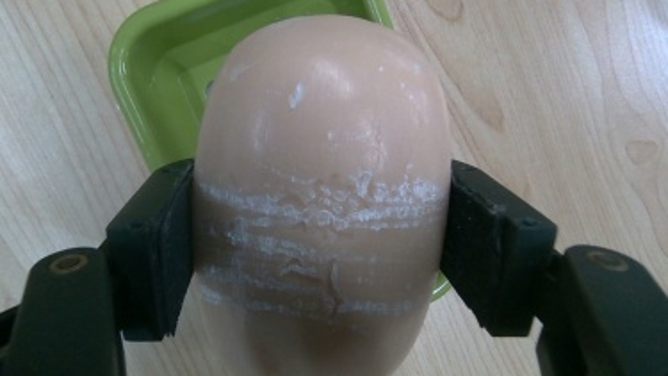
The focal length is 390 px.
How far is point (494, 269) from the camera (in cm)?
7.4
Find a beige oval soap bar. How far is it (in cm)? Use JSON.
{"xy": [321, 193], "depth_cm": 7.6}
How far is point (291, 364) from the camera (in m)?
0.085
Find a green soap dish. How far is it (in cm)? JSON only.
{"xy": [175, 40], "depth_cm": 13.8}
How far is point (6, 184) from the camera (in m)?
0.156
